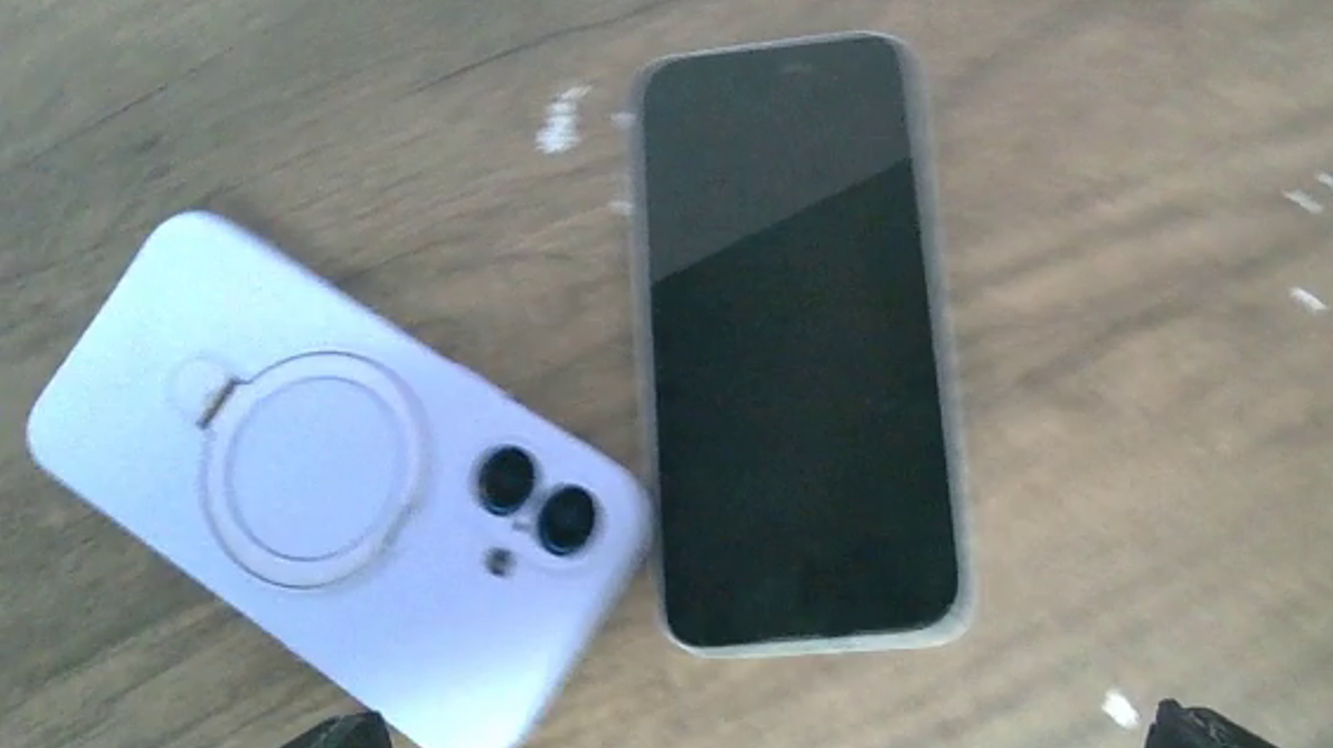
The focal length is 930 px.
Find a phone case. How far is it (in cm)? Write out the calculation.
Position in the image: (258, 423)
Edges: (249, 618), (428, 349)
Span in the image = √((428 − 249)² + (618 − 349)²) = 323 px
Real span ≈ 7.5 cm
Distance from the camera = focal length × real span ÷ span in the image = 930 × 7.5 ÷ 323 = 21.6 cm
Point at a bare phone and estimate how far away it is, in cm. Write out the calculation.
Position in the image: (791, 338)
Edges: (772, 44), (818, 648)
Span in the image = √((818 − 772)² + (648 − 44)²) = 606 px
Real span ≈ 14.8 cm
Distance from the camera = focal length × real span ÷ span in the image = 930 × 14.8 ÷ 606 = 22.7 cm
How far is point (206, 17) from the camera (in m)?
0.259
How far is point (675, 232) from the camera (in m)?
0.226
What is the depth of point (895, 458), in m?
0.211
